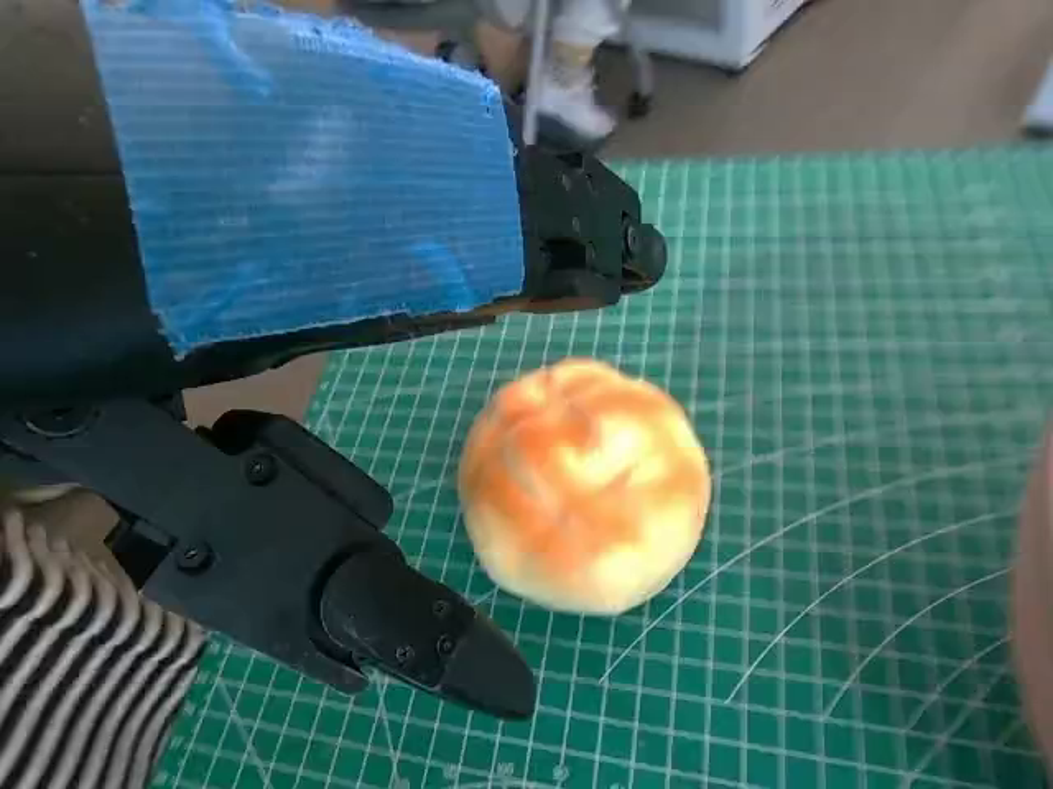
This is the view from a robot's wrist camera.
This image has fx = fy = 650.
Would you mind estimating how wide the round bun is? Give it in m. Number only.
0.073
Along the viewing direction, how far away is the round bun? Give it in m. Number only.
0.173
